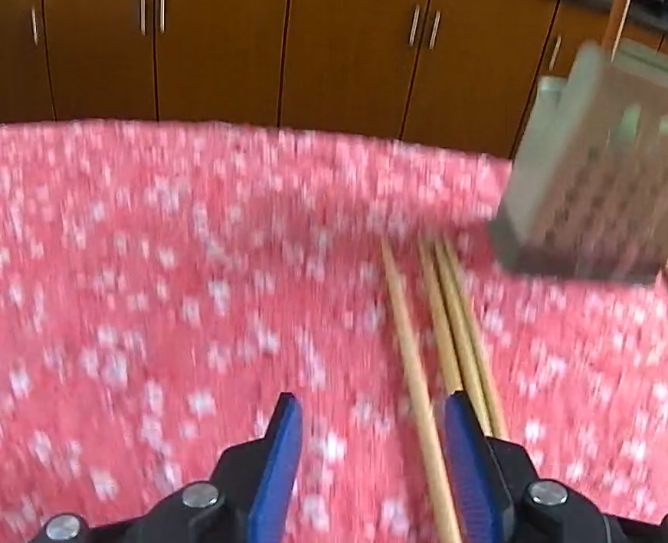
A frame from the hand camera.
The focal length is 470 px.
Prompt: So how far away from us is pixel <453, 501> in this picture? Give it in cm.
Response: Depth: 16 cm.

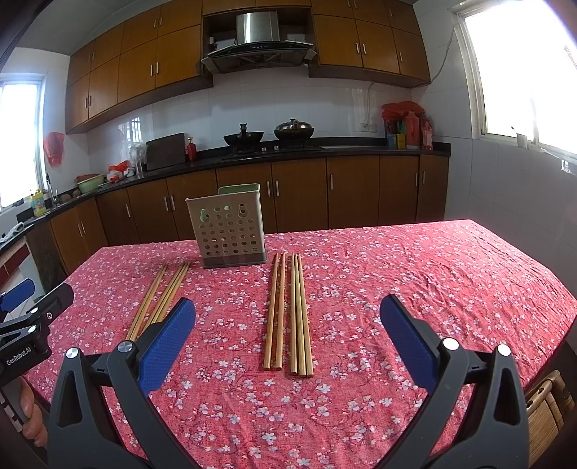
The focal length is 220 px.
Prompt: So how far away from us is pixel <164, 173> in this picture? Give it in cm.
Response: Depth: 137 cm.

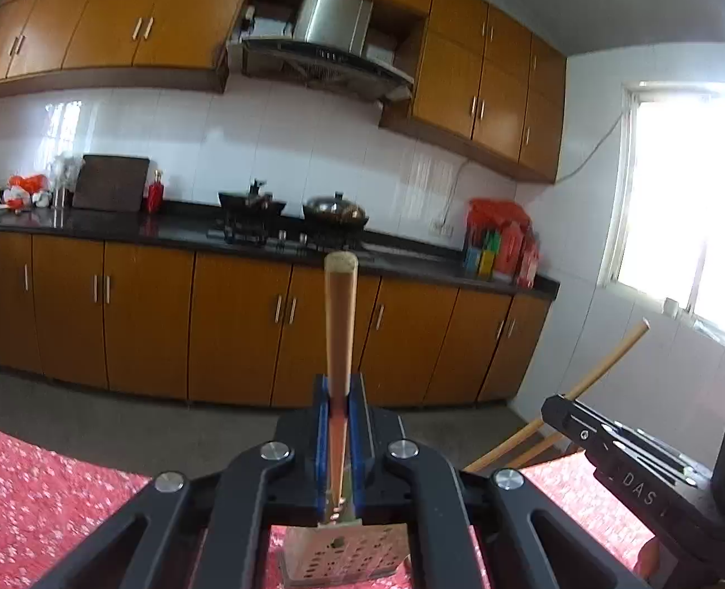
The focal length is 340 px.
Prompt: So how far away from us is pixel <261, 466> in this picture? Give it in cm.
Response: Depth: 6 cm.

